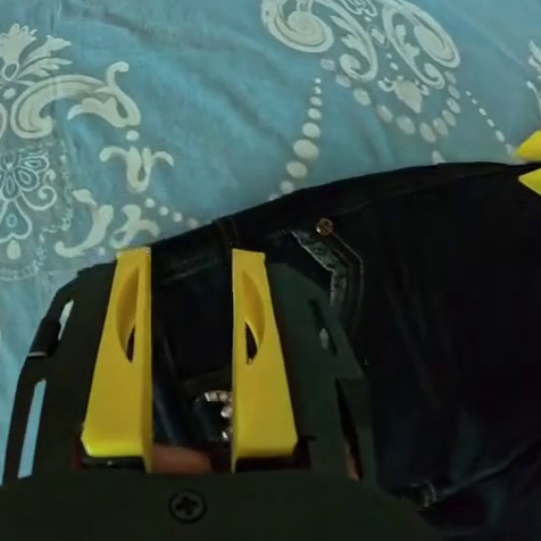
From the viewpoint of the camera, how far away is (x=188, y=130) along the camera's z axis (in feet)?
0.93

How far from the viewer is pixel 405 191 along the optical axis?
1.022 ft

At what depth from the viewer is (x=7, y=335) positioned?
0.23 meters

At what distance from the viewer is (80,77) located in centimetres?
26.4

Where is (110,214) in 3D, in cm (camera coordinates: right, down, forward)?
(-14.3, -5.2, 26.1)

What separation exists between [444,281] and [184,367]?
0.27 metres

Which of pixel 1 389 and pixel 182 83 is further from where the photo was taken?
pixel 182 83

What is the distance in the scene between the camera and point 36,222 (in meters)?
0.24

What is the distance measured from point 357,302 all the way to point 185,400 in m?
0.17

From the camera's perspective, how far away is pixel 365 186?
300mm

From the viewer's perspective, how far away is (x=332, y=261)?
28.8cm

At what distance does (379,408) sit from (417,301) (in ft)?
0.35

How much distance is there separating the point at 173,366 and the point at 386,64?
41.1cm

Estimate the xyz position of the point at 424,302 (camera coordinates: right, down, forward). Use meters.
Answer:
(0.154, 0.031, 0.305)

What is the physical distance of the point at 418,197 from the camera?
315 millimetres

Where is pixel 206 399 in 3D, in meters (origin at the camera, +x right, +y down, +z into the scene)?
(-0.048, 0.103, 0.240)

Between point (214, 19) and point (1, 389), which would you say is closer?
point (1, 389)

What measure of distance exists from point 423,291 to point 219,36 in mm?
344

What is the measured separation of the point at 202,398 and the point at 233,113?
265 millimetres

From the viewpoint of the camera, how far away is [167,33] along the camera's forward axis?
28.9cm
